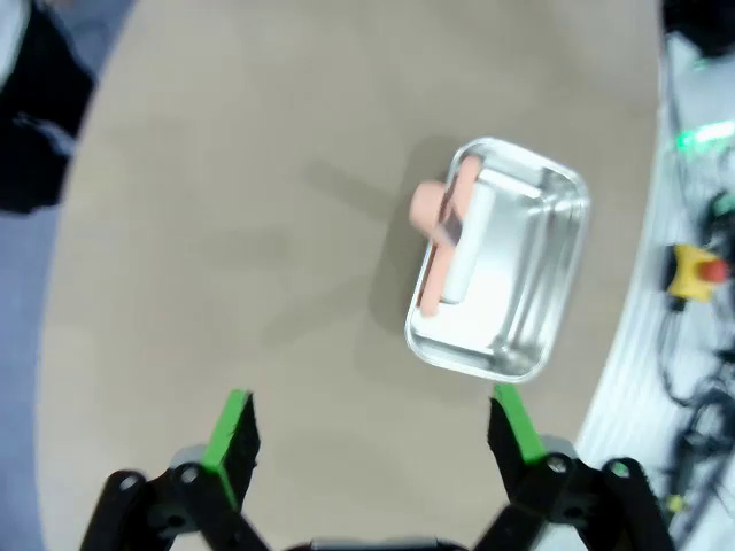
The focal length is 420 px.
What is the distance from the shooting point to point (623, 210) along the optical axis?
38.2 centimetres

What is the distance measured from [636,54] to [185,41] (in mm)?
502

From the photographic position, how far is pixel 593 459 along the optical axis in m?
0.56

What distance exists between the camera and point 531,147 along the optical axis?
369 mm

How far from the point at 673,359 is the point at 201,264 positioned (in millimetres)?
713

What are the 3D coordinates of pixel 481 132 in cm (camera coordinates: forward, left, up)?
(36.4, -10.8, 14.0)

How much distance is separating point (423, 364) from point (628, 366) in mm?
405

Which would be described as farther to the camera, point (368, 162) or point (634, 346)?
point (634, 346)

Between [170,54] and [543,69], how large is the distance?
1.227 ft

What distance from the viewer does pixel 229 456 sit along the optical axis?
109 millimetres

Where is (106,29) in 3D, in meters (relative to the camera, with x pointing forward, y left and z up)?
(1.002, 0.859, 0.833)

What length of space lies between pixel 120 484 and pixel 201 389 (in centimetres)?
29.1

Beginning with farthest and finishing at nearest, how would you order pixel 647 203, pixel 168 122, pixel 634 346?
pixel 634 346, pixel 647 203, pixel 168 122

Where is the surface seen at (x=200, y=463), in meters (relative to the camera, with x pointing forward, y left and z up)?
(0.101, 0.046, -0.050)

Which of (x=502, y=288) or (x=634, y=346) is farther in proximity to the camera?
(x=634, y=346)

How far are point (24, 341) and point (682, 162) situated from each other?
182.9 centimetres

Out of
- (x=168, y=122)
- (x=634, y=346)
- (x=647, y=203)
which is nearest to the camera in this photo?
(x=168, y=122)

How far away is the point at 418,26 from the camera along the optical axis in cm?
35.1

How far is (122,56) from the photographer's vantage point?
0.33 metres

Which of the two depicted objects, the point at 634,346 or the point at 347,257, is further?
the point at 634,346

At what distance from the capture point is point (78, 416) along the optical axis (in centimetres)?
35.1

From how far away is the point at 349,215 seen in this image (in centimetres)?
36.0

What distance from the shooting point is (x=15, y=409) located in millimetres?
1084
